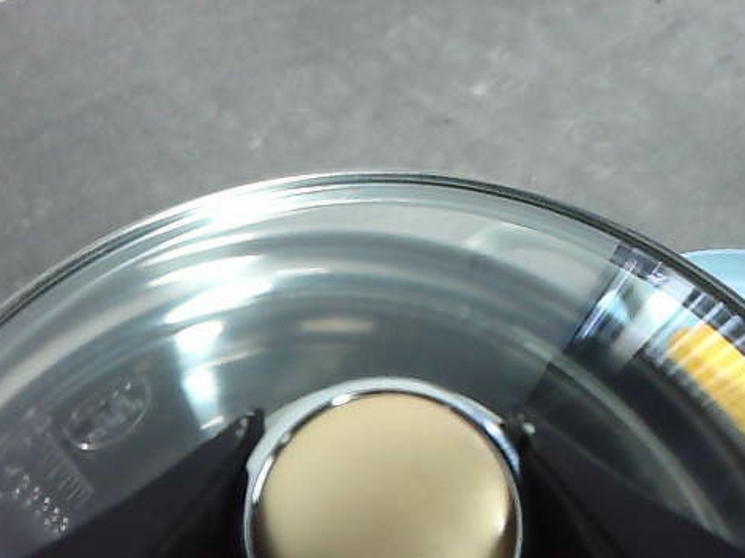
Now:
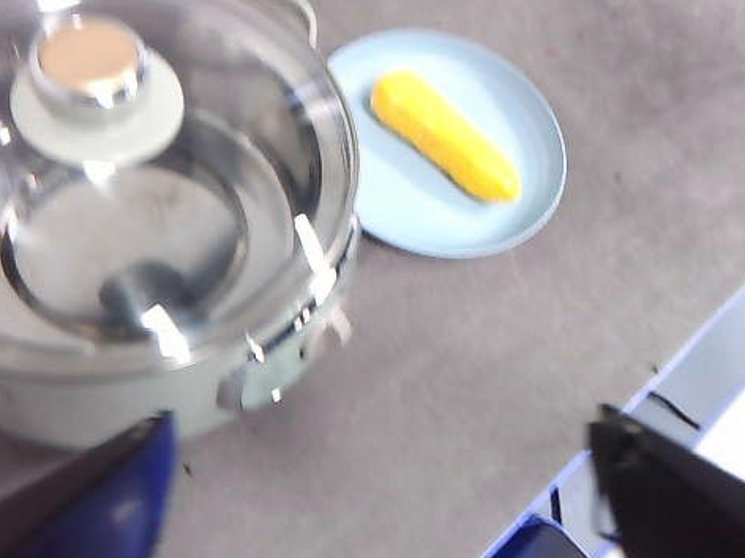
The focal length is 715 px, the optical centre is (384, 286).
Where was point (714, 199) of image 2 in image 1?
out of view
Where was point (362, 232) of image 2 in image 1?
out of view
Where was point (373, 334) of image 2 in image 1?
out of view
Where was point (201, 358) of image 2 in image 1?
out of view
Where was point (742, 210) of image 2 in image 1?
out of view
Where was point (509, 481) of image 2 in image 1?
out of view
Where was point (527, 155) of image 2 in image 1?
out of view
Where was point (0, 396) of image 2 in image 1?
out of view
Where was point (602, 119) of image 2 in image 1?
out of view
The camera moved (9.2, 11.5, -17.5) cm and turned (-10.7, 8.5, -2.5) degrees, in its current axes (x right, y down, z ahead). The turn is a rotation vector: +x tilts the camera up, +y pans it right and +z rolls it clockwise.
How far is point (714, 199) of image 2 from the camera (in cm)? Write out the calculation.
In image 1: out of view, so can't triangulate
Estimated depth: about 58.1 cm
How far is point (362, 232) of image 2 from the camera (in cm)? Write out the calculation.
In image 1: out of view, so can't triangulate
Estimated depth: about 50.6 cm
